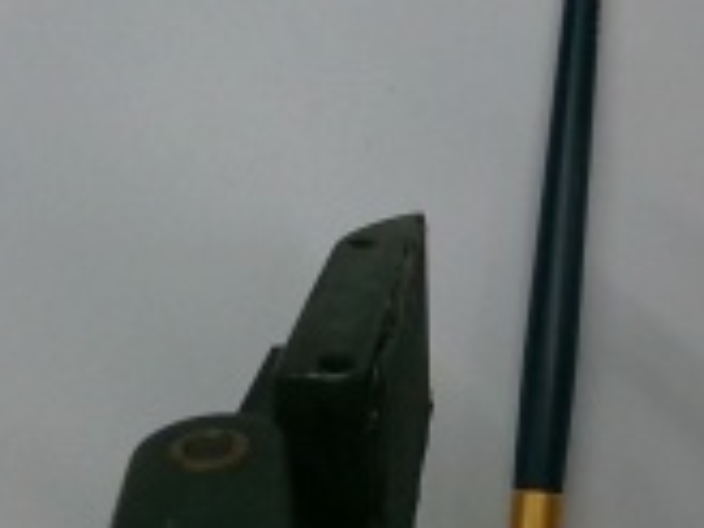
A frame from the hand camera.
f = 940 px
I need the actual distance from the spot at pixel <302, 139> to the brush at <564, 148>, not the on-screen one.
43mm.

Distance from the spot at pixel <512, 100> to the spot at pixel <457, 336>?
40mm.

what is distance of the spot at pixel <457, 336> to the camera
145mm.

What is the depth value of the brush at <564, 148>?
146mm.

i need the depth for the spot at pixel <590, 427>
139mm.

